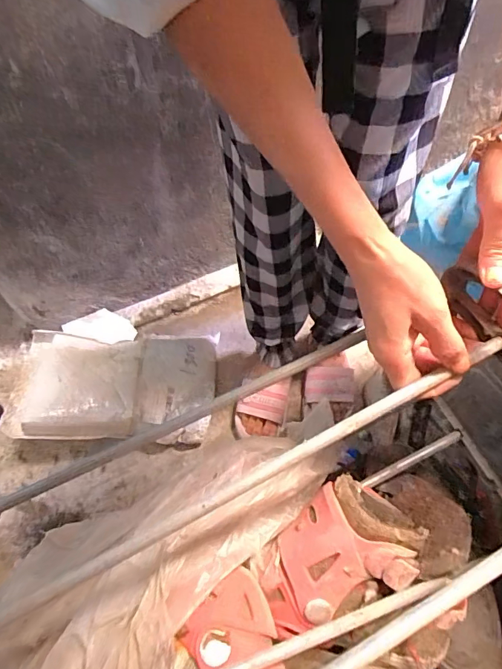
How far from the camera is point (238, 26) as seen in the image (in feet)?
0.87

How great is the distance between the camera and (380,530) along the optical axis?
349 millimetres

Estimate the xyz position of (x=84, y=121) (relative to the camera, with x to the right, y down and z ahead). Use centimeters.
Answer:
(-25.2, -32.4, 69.1)

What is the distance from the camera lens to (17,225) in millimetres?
797

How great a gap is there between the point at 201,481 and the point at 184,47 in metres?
0.33

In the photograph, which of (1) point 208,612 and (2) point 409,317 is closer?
(2) point 409,317

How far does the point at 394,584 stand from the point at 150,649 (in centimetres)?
19.2

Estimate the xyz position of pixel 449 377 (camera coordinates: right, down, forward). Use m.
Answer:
(0.144, 0.031, 0.313)

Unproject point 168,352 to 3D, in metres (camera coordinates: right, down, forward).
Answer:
(-0.163, 0.036, 0.881)

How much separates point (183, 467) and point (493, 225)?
0.70m

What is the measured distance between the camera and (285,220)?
0.58 meters

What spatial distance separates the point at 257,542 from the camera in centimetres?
37.1

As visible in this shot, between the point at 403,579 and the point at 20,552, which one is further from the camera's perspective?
the point at 20,552

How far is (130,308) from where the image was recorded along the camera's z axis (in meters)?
1.04

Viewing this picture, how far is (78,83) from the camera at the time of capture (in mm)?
650

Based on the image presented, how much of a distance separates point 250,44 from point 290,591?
0.40 meters

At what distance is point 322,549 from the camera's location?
351 mm

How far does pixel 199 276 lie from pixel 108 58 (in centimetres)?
48.2

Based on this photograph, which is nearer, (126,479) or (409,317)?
(409,317)

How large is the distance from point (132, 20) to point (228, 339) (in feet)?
2.41

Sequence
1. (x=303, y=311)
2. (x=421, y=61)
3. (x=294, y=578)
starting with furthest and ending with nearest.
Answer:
(x=303, y=311) → (x=421, y=61) → (x=294, y=578)

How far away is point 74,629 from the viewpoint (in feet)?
1.09

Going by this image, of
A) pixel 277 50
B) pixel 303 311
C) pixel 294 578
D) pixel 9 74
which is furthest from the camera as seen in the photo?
pixel 303 311
